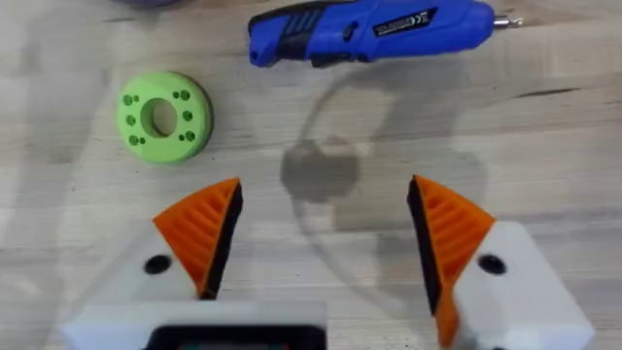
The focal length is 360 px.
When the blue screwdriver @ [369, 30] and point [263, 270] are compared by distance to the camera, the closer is the blue screwdriver @ [369, 30].
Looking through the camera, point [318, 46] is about 300 millimetres away.
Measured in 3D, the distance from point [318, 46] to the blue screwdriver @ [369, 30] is 44 millimetres.
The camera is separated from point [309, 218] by 359 millimetres.
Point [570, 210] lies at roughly 331 millimetres from the camera.
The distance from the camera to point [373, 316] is 368 millimetres.
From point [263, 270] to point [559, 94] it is 328 millimetres.
